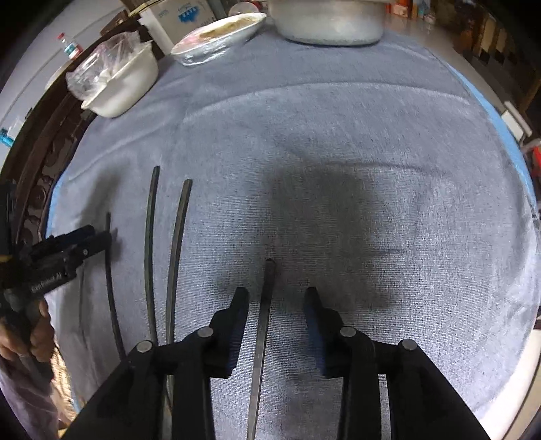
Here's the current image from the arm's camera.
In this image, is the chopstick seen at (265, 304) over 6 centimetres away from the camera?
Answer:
yep
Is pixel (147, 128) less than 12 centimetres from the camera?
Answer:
nope
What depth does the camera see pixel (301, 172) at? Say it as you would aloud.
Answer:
fifteen centimetres
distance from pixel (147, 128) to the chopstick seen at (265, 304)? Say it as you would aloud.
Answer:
twenty-seven centimetres
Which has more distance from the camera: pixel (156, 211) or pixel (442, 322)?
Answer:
pixel (156, 211)
